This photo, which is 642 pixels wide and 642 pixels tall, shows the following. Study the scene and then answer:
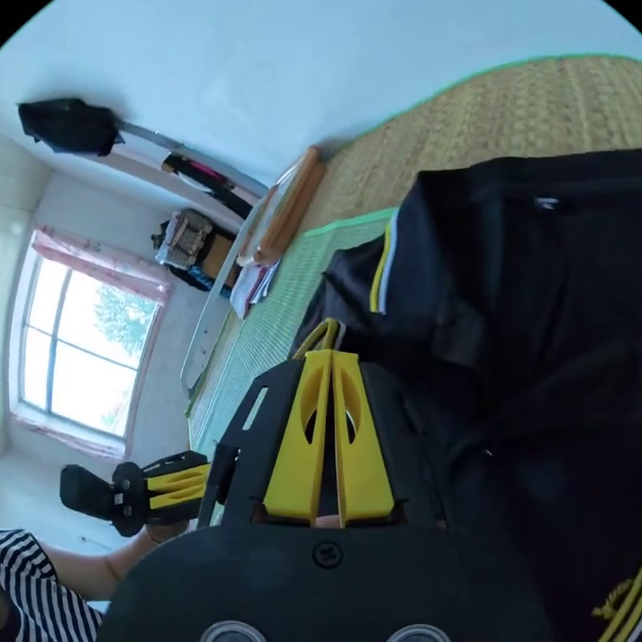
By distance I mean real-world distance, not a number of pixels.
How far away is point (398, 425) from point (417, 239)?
19.9 centimetres

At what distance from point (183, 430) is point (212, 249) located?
8.859 feet

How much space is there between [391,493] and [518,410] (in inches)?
4.23

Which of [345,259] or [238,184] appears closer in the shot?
[345,259]

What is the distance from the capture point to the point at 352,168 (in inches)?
20.50

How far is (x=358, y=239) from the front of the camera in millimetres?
369

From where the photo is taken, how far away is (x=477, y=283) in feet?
0.541

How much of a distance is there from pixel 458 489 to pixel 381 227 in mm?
313

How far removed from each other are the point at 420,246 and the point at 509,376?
0.143 m

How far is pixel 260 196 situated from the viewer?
4.122 ft

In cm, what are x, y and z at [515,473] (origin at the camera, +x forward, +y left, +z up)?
(9.6, -10.8, -8.0)

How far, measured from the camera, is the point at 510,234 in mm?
153

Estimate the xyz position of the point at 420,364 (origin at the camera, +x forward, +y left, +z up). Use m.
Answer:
(0.184, -0.078, -0.032)

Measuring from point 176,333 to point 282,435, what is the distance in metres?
3.766

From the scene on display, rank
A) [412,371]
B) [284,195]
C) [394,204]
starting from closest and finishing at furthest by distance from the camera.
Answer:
1. [412,371]
2. [394,204]
3. [284,195]

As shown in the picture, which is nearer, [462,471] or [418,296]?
[462,471]

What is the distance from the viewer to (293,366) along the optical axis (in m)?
0.101

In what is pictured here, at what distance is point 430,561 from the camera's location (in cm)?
3.4

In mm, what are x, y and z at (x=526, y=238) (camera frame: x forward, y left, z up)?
(142, -145, 66)

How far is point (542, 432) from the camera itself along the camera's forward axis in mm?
94

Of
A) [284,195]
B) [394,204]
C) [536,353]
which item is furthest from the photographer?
[284,195]

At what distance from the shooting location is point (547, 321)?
4.53 inches

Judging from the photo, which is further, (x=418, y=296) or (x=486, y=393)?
(x=418, y=296)
